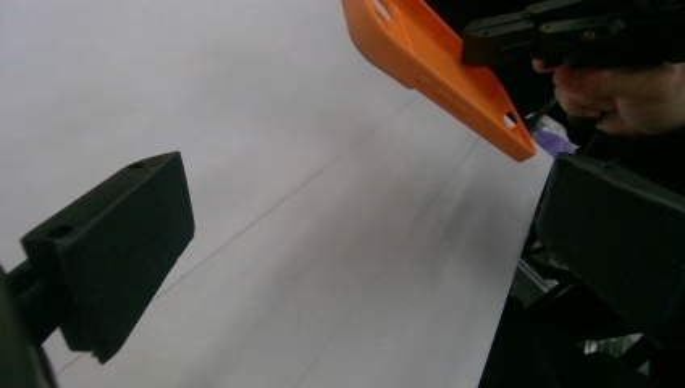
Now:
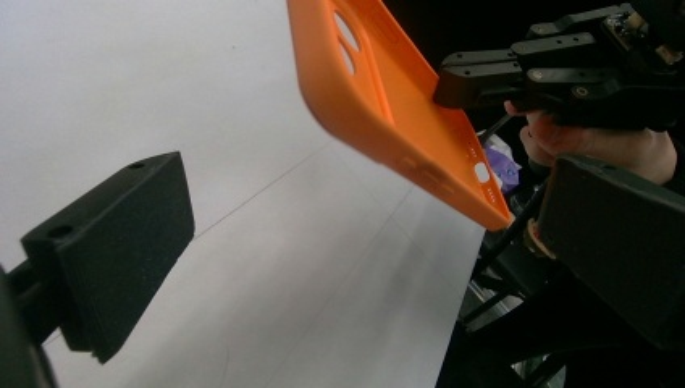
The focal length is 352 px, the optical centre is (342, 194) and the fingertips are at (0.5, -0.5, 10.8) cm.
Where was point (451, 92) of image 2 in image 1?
[475, 53]
